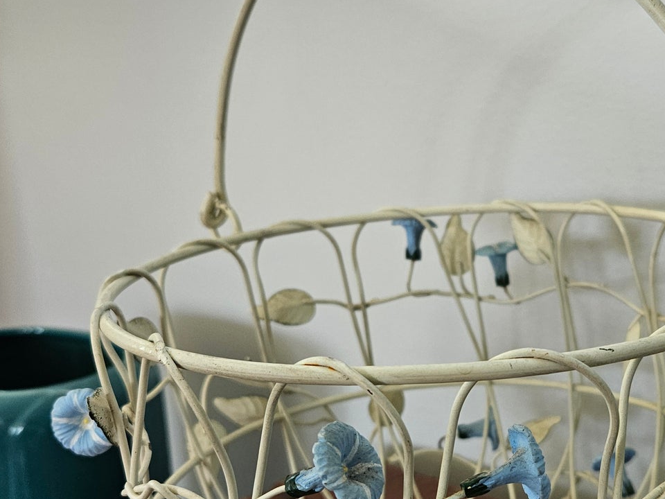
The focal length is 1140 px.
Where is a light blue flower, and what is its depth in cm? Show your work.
Pixel: (342, 468)
Edge pixels: (286, 478), (384, 475)
Span in the image = √((384 − 286)² + (478 − 475)²) = 98 px
True span ≈ 3.1 cm
Depth = focal length × true span / span in the image = 1140 × 3.1 / 98 = 36.1 cm
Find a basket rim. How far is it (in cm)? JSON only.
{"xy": [409, 371], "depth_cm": 34.3}
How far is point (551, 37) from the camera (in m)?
0.614
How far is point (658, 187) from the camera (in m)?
0.598
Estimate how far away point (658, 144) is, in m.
0.591
